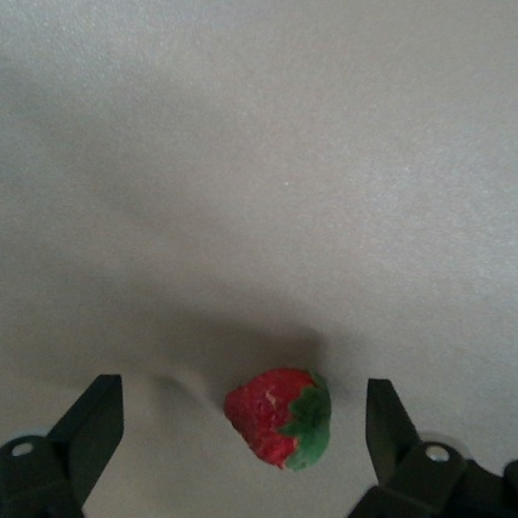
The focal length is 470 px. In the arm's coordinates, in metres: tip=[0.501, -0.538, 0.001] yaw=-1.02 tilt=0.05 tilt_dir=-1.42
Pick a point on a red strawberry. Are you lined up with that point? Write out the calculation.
Red strawberry: at (279, 411)
Going straight down, the gripper lands at: (244, 409)
Gap right in the image: about 0.011 m
Gap up in the image: about 0.011 m
Image right, in the arm's axes = (cos(yaw), sin(yaw)) = (cos(-1.02), sin(-1.02)) = (0.523, -0.852)
Image up, in the arm's axes = (-sin(yaw), cos(yaw)) = (0.852, 0.523)
Move = gap right * image right + gap up * image up = 0.011 * (0.523, -0.852) + 0.011 * (0.852, 0.523) = (0.015, -0.004) m
New position = tip + move = (0.501, -0.538) + (0.015, -0.004) = (0.516, -0.542) m
Distance to move = sqrt(0.015^2 + (-0.004)^2) = 0.016 m
Lined up (within 0.02 m)? 0.016 < 0.02, so yes
